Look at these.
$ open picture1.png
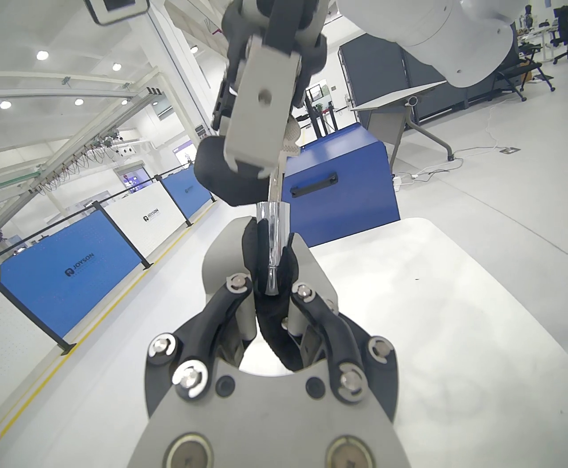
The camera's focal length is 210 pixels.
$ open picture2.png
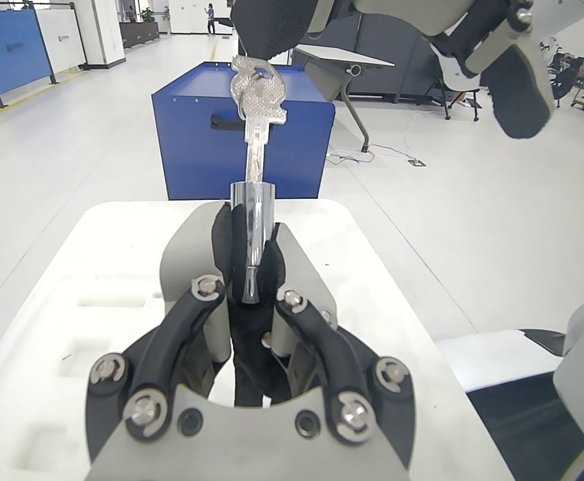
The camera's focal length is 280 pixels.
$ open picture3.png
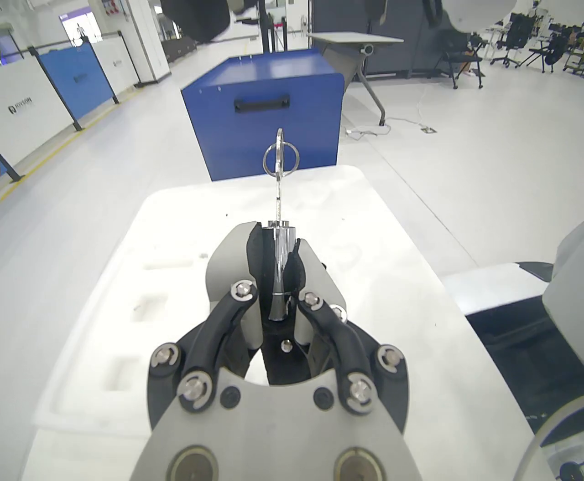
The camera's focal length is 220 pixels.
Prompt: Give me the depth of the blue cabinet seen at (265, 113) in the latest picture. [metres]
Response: That's 0.56 meters.

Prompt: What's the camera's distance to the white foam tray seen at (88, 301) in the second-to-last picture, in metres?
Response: Its depth is about 0.34 meters.

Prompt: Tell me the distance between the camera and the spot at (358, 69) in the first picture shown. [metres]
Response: About 3.20 meters.

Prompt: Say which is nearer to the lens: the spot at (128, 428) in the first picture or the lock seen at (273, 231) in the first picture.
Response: The lock seen at (273, 231) in the first picture, I think.

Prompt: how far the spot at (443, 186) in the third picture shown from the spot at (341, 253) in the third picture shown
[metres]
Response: Looks like 1.59 meters.

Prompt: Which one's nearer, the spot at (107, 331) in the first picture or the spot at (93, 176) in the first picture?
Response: Going with the spot at (107, 331) in the first picture.

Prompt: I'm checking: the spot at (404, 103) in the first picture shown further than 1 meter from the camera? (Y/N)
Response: Y

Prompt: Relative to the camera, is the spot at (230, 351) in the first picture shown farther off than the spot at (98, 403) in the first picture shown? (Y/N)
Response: N

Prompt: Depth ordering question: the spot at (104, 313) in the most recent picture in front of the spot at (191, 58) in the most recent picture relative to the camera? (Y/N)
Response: Y

